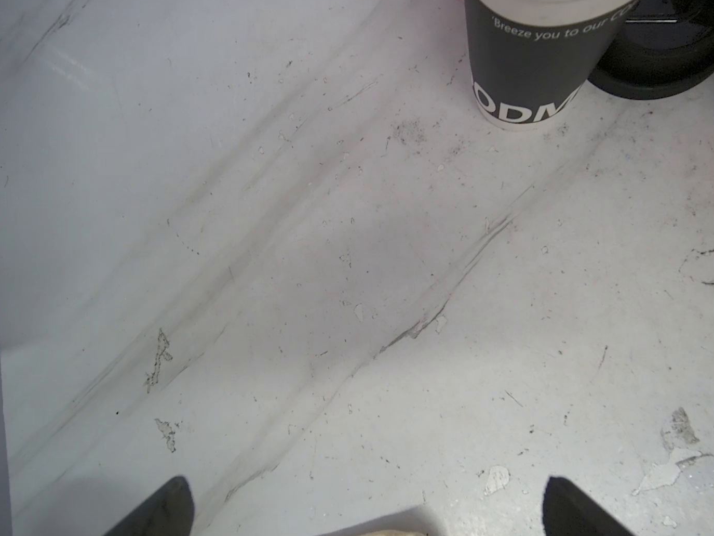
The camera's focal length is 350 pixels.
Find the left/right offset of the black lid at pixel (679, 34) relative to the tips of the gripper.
In the left-right direction, the black lid at pixel (679, 34) is displaced from the claw by 17.6 cm right.
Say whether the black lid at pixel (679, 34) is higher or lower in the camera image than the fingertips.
In the camera image, the black lid at pixel (679, 34) appears higher than the fingertips.
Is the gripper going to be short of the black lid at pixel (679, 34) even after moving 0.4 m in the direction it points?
No
